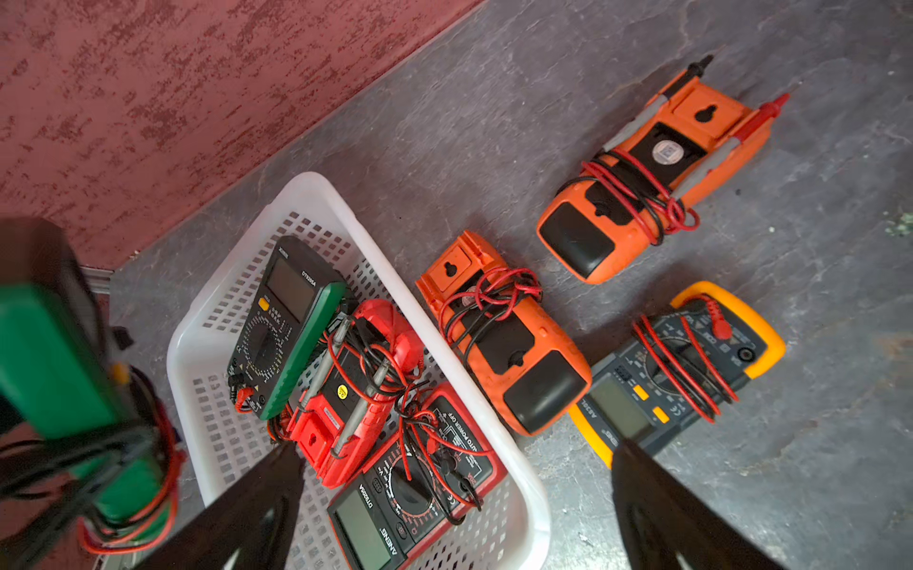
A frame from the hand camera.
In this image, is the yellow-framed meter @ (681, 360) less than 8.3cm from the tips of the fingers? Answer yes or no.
No
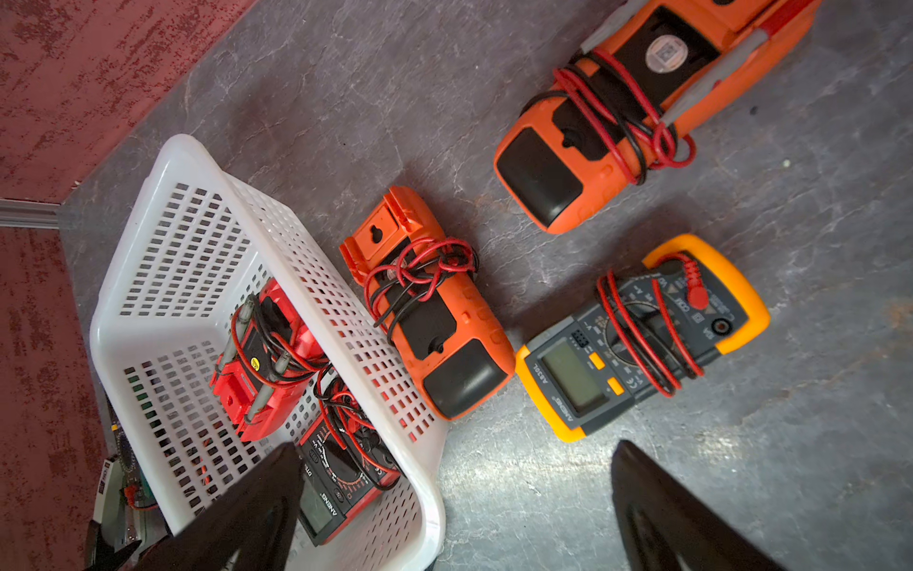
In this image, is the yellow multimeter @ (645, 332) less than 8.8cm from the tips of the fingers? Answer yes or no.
No
